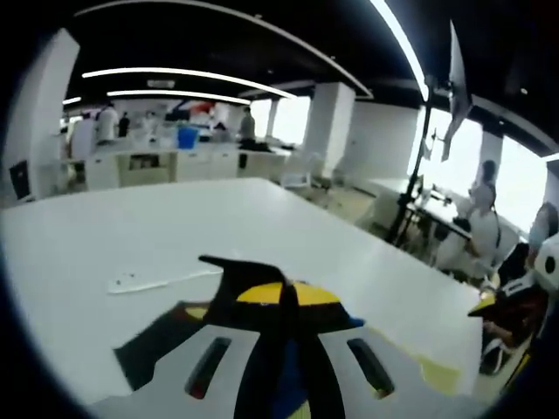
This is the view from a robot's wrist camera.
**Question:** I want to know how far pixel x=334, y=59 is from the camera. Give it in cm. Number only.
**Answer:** 267.6

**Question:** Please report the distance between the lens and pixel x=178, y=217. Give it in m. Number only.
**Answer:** 0.478

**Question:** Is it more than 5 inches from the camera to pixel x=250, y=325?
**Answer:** Nope.

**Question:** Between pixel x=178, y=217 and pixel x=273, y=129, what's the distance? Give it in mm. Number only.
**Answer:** 5765

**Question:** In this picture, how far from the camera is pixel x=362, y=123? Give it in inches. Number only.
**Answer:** 165.3

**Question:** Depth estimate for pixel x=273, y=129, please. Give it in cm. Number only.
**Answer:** 566.7

